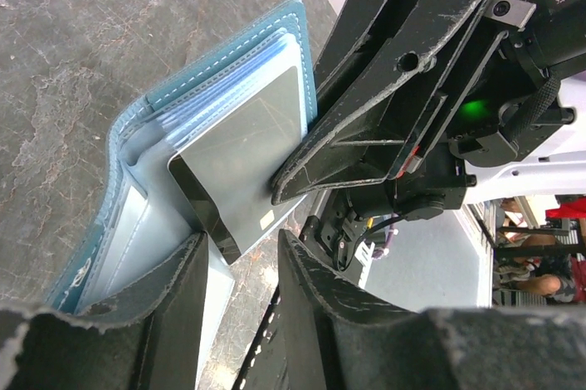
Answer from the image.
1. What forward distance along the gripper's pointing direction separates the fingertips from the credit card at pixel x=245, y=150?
about 0.9 cm
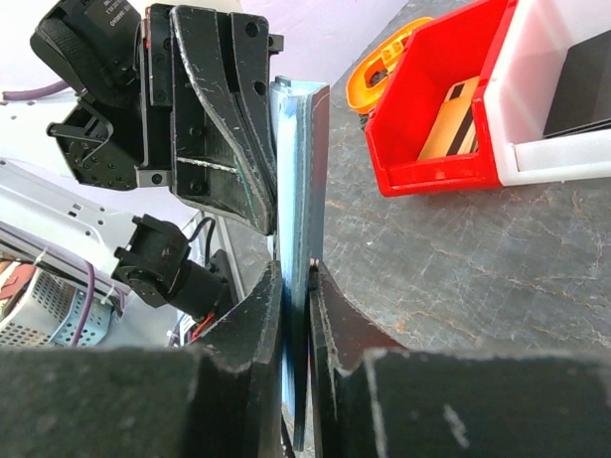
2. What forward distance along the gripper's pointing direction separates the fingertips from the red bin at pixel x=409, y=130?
about 25.9 cm
